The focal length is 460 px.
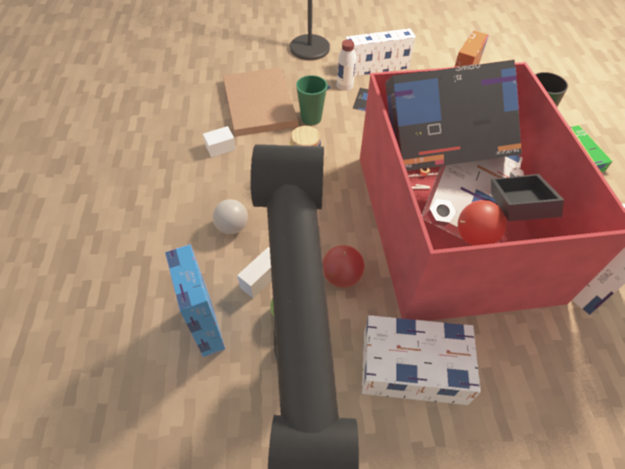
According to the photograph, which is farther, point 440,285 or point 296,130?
point 296,130

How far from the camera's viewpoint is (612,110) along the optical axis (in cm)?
112.6

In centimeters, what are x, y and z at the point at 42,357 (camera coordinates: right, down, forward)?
(-44.2, 20.1, 75.1)

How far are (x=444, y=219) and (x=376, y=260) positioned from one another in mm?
158

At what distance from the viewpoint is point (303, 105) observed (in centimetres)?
103.7

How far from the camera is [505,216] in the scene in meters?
0.73

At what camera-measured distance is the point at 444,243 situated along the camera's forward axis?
887 millimetres

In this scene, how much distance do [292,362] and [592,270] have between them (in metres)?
0.59

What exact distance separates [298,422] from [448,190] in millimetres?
590

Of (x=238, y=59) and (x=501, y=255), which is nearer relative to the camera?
(x=501, y=255)

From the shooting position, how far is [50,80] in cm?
117.9

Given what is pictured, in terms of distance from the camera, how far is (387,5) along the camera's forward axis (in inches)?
55.37

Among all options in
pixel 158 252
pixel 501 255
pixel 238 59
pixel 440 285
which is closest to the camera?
pixel 501 255

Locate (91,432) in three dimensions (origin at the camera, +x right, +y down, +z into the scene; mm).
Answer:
(-329, 295, 685)

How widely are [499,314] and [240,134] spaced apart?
2.192ft

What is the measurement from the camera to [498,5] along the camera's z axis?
1.41 metres

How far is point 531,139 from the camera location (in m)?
0.87

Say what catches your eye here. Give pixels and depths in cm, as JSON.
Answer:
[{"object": "box", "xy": [419, 360], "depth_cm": 68.5}, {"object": "ball", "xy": [230, 216], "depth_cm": 84.9}, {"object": "block", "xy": [219, 141], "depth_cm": 99.8}]
